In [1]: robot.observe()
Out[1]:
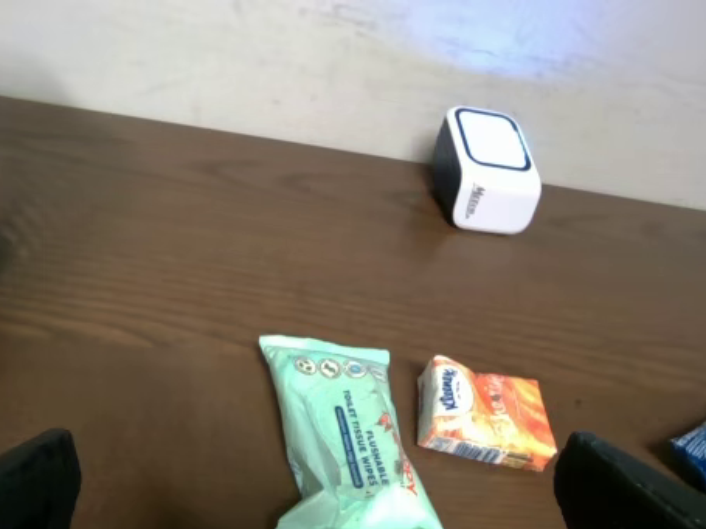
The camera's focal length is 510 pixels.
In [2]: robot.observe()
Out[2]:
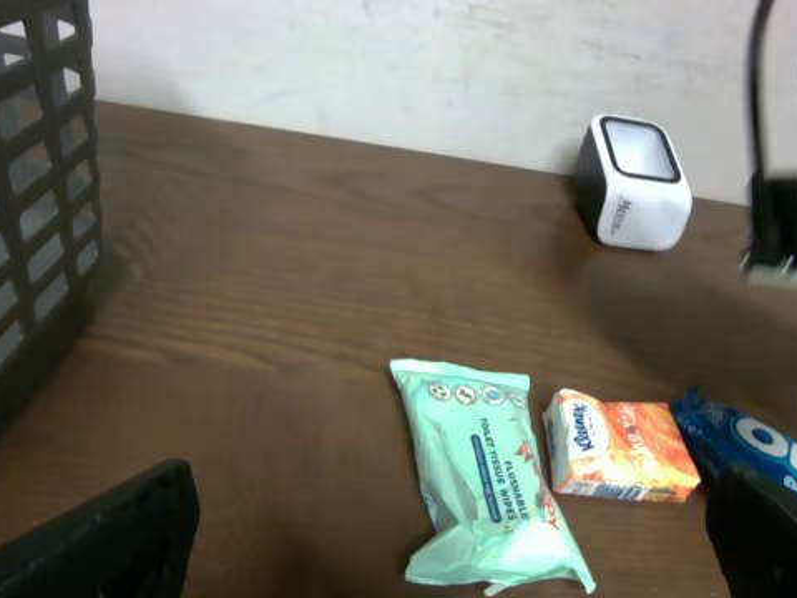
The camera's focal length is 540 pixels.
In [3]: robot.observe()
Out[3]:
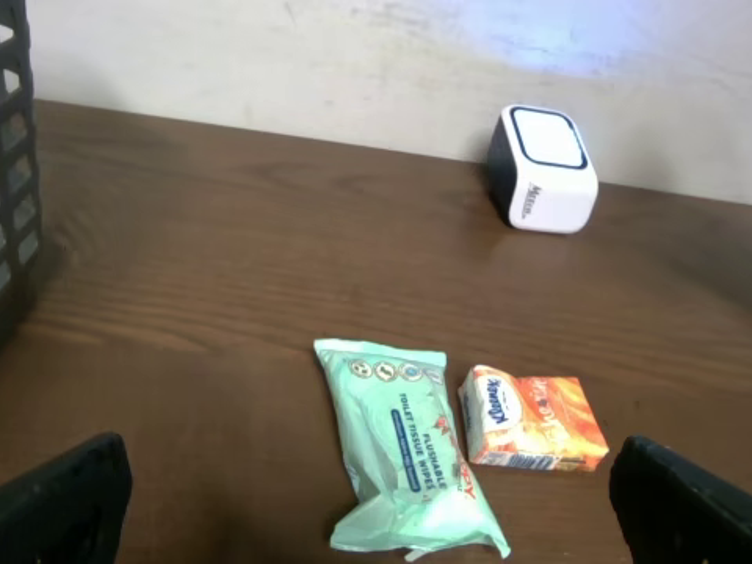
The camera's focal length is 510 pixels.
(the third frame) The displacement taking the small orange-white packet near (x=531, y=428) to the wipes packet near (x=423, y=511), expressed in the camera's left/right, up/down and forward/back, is 64 millimeters to the left, 25 millimeters down and 46 millimeters back.
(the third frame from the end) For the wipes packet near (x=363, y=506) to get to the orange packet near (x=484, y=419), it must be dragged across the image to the right.
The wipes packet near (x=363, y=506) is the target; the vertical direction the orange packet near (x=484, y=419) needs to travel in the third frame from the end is down.
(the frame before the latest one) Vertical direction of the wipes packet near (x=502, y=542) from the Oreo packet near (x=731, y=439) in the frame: down
